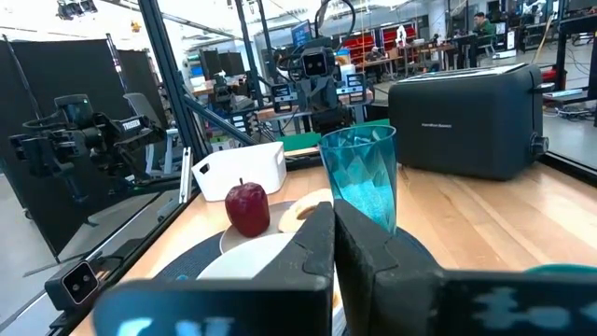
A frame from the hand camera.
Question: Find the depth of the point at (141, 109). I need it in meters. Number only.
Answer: 2.704

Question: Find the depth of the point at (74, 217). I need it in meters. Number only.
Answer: 2.955

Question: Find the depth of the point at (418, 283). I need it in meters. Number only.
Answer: 0.045

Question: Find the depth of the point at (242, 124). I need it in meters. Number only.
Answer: 2.197

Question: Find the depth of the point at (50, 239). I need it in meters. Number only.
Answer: 2.608

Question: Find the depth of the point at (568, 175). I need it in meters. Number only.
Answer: 0.478

